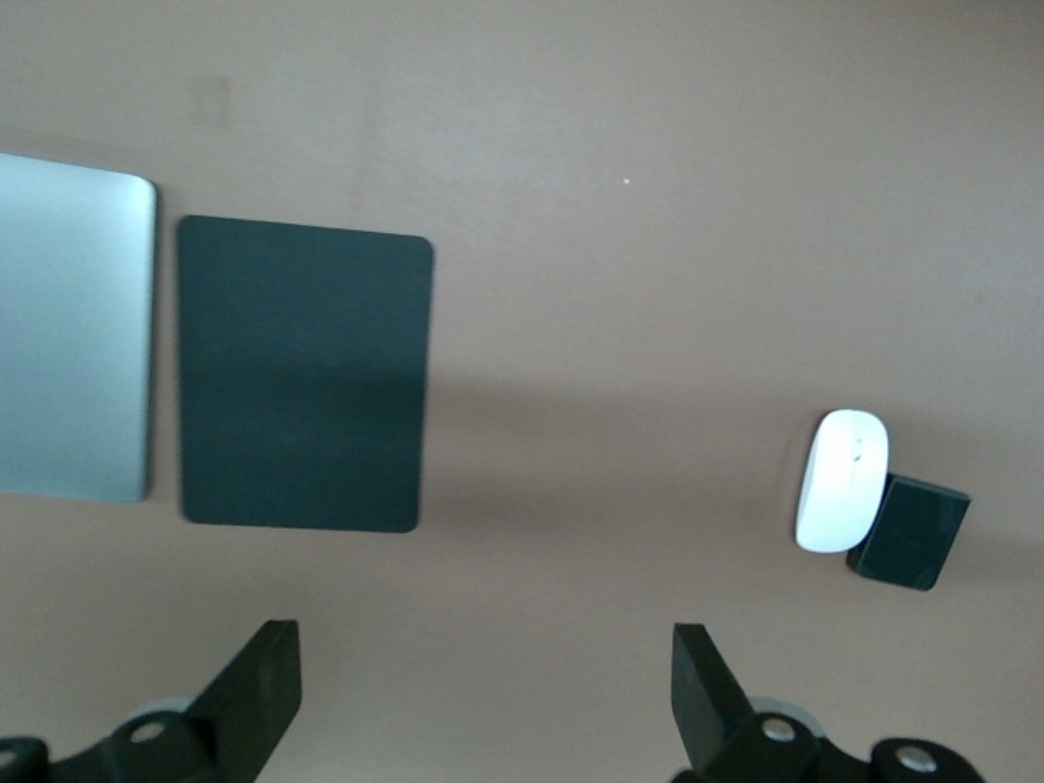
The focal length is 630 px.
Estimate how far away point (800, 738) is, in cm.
10.1
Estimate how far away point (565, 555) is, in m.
0.473
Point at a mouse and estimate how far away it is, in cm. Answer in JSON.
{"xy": [844, 477], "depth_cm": 46.3}
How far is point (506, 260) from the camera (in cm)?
42.3
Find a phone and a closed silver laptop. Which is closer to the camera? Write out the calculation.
Phone: pixel (909, 532), depth ≈ 48.9 cm
Closed silver laptop: pixel (74, 335), depth ≈ 39.4 cm
Comparison: 39.4 < 48.9
Closer to the camera: closed silver laptop
